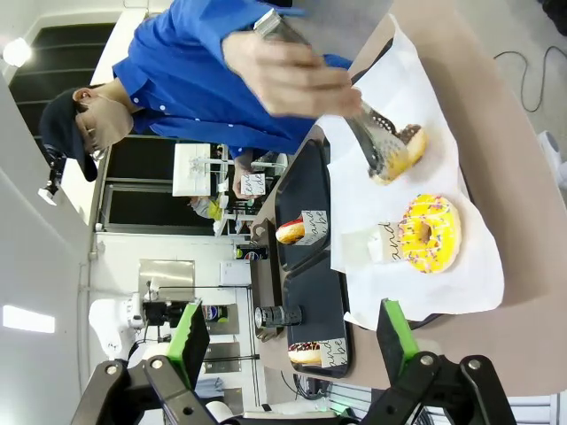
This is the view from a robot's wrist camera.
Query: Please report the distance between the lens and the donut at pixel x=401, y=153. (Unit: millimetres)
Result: About 345 millimeters
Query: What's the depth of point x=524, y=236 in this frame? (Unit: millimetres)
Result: About 257 millimeters
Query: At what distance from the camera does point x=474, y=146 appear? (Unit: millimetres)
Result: About 320 millimeters
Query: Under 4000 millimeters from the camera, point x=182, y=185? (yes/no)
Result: Yes
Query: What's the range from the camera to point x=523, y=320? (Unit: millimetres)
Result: About 247 millimeters
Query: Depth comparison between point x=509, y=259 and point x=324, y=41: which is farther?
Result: Point x=324, y=41
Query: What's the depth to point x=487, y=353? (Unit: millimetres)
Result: About 282 millimeters
